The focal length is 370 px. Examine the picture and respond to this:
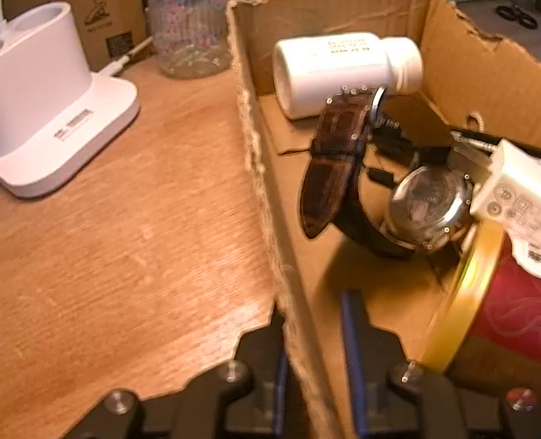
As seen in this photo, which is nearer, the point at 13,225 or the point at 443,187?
the point at 443,187

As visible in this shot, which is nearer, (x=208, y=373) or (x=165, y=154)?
(x=208, y=373)

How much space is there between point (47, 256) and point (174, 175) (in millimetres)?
76

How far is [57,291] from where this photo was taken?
0.463 feet

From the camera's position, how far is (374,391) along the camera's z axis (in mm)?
73

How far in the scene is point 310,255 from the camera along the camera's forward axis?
0.484ft

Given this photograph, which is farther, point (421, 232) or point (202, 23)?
point (202, 23)

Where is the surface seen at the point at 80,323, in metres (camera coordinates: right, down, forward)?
(-0.078, 0.042, 0.132)

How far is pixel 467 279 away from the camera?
2.99 inches

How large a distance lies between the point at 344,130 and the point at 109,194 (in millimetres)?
125

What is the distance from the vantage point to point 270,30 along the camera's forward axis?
0.184m

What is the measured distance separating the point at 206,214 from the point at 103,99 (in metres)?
0.115

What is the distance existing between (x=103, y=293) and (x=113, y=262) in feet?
0.050

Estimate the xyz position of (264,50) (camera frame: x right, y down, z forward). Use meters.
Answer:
(-0.005, -0.094, 0.192)

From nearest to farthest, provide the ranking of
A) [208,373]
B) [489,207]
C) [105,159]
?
1. [208,373]
2. [489,207]
3. [105,159]

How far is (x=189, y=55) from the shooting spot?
22.2 cm

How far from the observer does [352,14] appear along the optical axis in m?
0.184

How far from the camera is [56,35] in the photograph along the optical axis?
0.570 ft

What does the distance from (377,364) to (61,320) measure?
4.90 inches

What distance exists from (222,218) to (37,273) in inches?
3.68

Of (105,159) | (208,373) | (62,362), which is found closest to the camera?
(208,373)

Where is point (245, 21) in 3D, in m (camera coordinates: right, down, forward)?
(-0.015, -0.103, 0.173)

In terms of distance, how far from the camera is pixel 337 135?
0.349 ft
